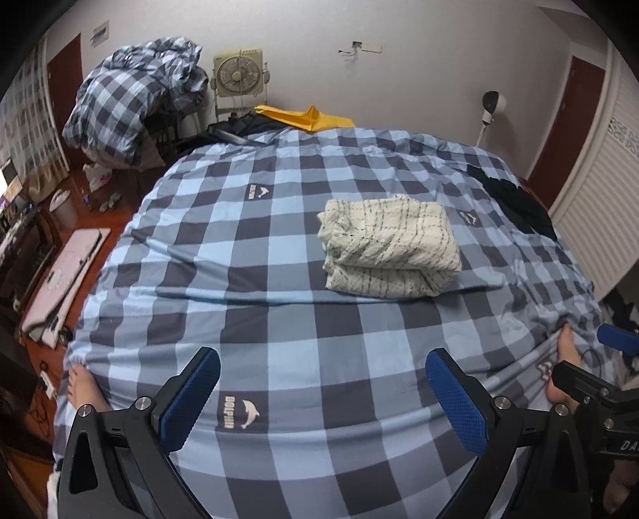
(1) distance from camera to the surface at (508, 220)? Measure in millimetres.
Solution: Looks like 671 mm.
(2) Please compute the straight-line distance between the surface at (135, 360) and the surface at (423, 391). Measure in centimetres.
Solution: It's about 50.4 cm.
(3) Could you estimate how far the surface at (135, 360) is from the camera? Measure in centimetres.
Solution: It's 33.1 cm away.
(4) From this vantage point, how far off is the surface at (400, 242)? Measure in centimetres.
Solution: 35.8 cm from the camera.
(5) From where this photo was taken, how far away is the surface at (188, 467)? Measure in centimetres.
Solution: About 24.9 cm.
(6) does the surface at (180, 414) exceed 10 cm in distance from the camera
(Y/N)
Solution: N
